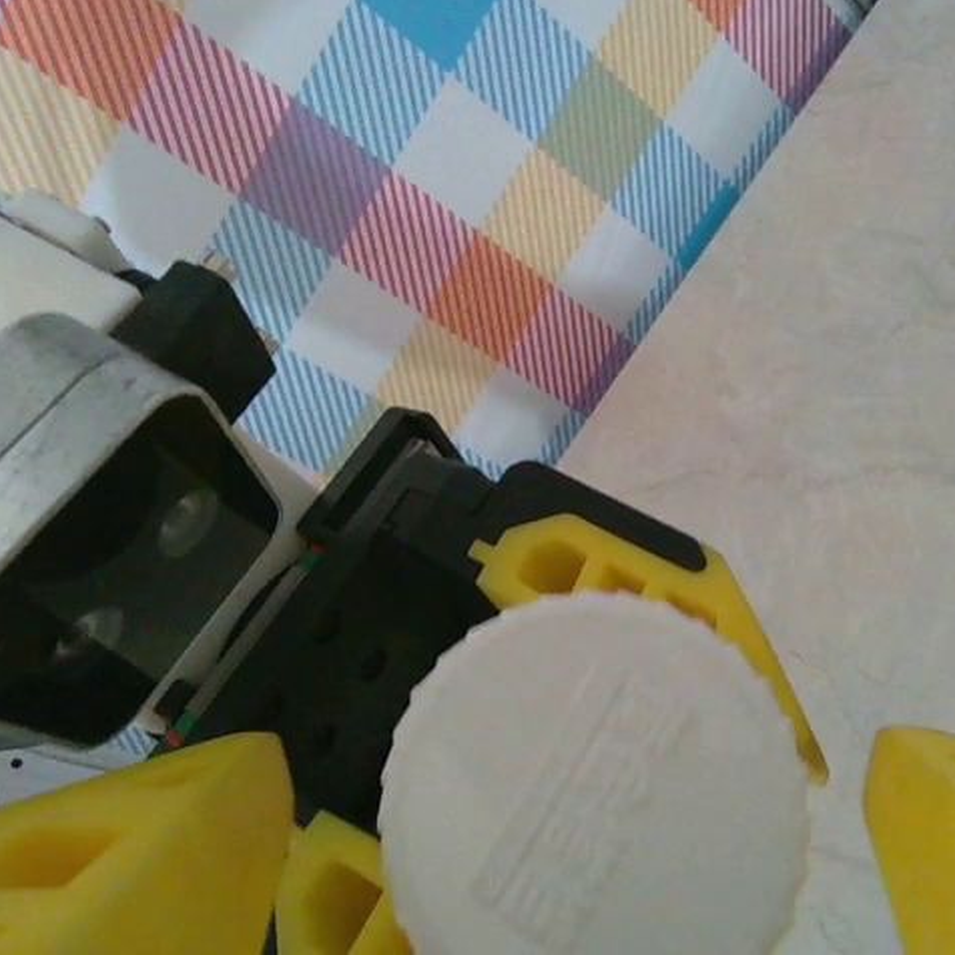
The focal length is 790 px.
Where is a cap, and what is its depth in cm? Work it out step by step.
Position in the image: (594, 779)
Edges: (384, 774), (805, 774)
Span in pixels = 805 − 384 = 421 px
Real span ≈ 4.0 cm
Distance from the camera = focal length × real span / span in pixels = 790 × 4.0 / 421 = 7.5 cm
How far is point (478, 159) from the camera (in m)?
0.662
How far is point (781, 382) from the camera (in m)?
0.537
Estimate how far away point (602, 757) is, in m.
0.074
